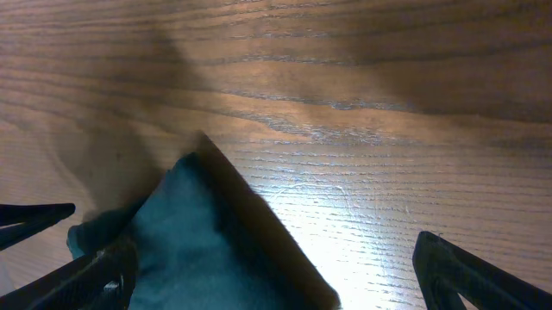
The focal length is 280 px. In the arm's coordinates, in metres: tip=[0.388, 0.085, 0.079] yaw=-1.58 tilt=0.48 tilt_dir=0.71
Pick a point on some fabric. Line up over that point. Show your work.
Fabric: at (208, 270)
Where the gripper would land: (318, 198)
Gap right in the image ≈ -0.070 m
Gap up in the image ≈ -0.051 m
Image right, in the arm's axes = (cos(yaw), sin(yaw)) = (cos(-1.58), sin(-1.58)) = (-0.009, -1.000)
Image up, in the arm's axes = (-sin(yaw), cos(yaw)) = (1.000, -0.009)
Move = gap right × image right + gap up × image up = -0.070 × (-0.009, -1.000) + (-0.051) × (1.000, -0.009) = (-0.050, 0.070) m
New position = tip + move = (0.388, 0.085) + (-0.050, 0.070) = (0.338, 0.155) m
Length of the move = √((-0.050)² + 0.070²) = 0.086 m
Lined up before the move (within 0.02 m)? 0.086 ≥ 0.02, so no
